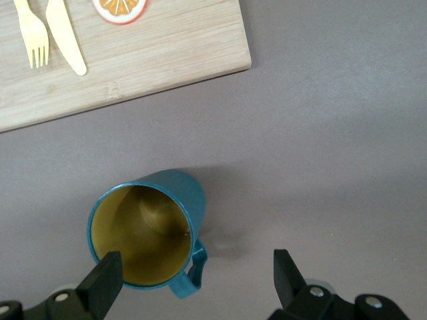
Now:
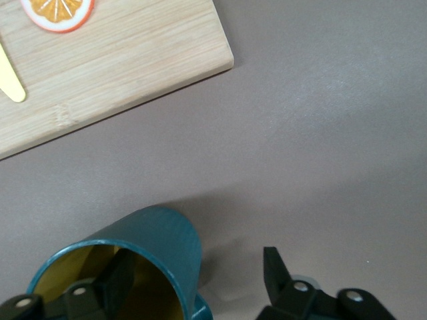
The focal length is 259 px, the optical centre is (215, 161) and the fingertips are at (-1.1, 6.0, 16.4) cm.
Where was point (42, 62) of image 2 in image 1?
[101, 45]
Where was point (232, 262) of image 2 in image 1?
[227, 221]
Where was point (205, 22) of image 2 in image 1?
[233, 30]
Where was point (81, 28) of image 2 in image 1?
[135, 22]
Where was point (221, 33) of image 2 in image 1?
[244, 40]
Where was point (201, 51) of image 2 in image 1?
[227, 53]
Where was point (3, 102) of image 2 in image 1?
[69, 73]
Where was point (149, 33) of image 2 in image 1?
[187, 33]
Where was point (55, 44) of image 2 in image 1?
[112, 32]
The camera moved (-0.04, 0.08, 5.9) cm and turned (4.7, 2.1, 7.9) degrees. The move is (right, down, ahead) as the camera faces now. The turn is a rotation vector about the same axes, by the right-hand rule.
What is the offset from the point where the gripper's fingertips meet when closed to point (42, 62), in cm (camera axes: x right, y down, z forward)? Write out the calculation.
In image 1: (101, 45)
Lens distortion: small
Without the rotation = (101, 45) rotated by (-4.7, -2.1, -7.9) degrees = (80, 85)
Parallax in x = 80 − 42 = 38 px
Pixels from centre = 80 − 215 = -135 px
Depth = (focal length × move right − pixels from centre × move ahead) ÷ parallax = (259 × (-0.04) − (-135) × 5.9) ÷ 38 = (-10.36 − (-796.5)) ÷ 38 = 786.14 ÷ 38 = 20.7 cm
Right of the camera ≈ -14.0 cm
Down from the camera ≈ -8.0 cm
Offset = (right, down, depth) − fingertips = (-14.0, -8.0, 20.7) − (-1.1, 6.0, 16.4) = (-12.9, -14.0, 4.3) cm
Would closing now pinch that exact spot? no
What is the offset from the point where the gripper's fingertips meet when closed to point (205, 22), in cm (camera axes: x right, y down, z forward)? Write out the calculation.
In image 1: (233, 30)
Lens distortion: small
Without the rotation = (233, 30) rotated by (-4.7, -2.1, -7.9) degrees = (207, 55)
Parallax in y = 55 − 22 = 33 px
Pixels from centre = 55 − 161 = -106 px
Depth = (focal length × move down − pixels from centre × move ahead) ÷ parallax = (259 × 0.08 − (-106) × 5.9) ÷ 33 = (20.72 − (-625.4)) ÷ 33 = 646.12 ÷ 33 = 19.6 cm
Right of the camera = (x − centre x) × depth ÷ focal length = (205 − 215) × 19.6 ÷ 259 = -0.8 cm
Down from the camera = (y − centre y) × depth ÷ focal length = (22 − 161) × 19.6 ÷ 259 = -10.5 cm
Offset = (right, down, depth) − fingertips = (-0.8, -10.5, 19.6) − (-1.1, 6.0, 16.4) = (0.3, -16.5, 3.2) cm
Would closing now pinch that exact spot? no
